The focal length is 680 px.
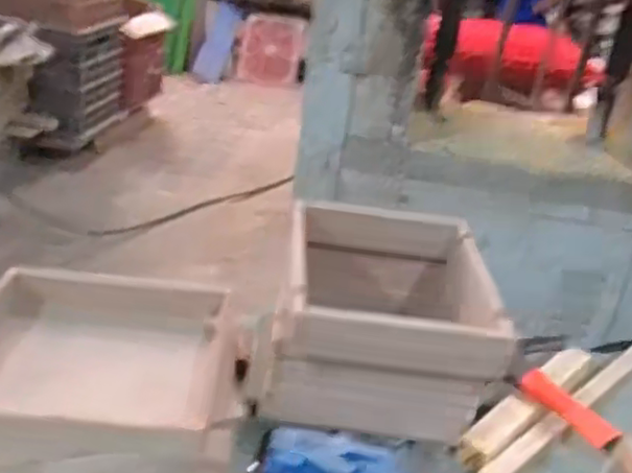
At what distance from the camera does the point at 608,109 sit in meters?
1.362

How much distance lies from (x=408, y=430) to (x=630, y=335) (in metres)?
0.835

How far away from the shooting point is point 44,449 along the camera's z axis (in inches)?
20.34

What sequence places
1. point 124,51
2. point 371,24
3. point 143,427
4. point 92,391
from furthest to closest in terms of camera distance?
point 124,51 → point 371,24 → point 92,391 → point 143,427

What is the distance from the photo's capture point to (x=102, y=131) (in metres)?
2.657

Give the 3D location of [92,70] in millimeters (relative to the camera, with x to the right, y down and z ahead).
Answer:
(-837, -622, 2551)

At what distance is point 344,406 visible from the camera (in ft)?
2.096

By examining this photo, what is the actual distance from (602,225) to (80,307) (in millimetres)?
939

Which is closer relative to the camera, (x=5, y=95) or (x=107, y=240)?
(x=107, y=240)

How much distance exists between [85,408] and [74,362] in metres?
0.101

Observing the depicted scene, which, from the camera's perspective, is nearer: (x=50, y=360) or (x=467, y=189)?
(x=50, y=360)

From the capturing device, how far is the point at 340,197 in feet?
4.184

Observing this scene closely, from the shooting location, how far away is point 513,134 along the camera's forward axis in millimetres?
1386

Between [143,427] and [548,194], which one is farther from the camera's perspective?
[548,194]

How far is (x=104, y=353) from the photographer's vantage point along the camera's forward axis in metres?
0.675

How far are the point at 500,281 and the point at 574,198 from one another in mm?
203

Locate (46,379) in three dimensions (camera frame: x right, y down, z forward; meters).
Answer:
(-0.241, 0.128, 0.614)

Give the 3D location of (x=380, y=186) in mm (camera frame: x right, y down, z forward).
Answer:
(120, -93, 1250)

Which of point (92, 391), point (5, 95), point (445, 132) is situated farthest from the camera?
point (5, 95)

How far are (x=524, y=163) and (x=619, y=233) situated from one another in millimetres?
215

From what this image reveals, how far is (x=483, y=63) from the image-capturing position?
2137 millimetres

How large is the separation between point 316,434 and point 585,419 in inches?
10.56

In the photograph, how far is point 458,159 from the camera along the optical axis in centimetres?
123.0
